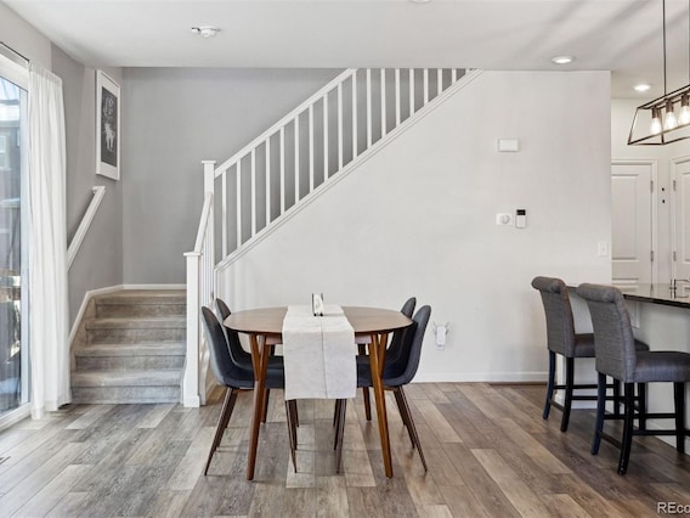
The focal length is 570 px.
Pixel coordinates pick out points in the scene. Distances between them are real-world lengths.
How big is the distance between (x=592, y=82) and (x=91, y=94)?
14.5 ft

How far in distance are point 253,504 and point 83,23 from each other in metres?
3.27

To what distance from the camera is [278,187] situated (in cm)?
595

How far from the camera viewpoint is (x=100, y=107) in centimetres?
521

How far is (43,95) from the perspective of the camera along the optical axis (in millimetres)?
3956

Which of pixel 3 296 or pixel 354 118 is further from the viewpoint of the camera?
pixel 354 118

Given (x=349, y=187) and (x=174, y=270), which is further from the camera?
(x=174, y=270)

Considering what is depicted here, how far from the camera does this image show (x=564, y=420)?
3.63 m

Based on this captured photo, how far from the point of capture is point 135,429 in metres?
3.67

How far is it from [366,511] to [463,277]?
2877 mm

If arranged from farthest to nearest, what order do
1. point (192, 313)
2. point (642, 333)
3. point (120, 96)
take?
point (120, 96), point (192, 313), point (642, 333)

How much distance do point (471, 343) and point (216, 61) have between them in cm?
323

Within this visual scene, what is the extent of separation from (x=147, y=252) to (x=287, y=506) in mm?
3994

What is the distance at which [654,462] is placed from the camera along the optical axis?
120 inches

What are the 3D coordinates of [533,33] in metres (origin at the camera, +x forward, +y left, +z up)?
(4.07, -1.35, 1.60)

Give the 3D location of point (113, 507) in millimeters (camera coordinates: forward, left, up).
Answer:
(2526, 1020, -1095)

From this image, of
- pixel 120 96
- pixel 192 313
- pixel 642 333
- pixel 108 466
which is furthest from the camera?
pixel 120 96

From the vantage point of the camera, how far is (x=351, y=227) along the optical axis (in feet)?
16.4

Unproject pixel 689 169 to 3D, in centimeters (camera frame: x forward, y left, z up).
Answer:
(570, -344, 89)

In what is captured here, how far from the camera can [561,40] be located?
422cm

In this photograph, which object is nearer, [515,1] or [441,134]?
[515,1]

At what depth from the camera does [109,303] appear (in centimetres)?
495

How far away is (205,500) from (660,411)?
2.69 m
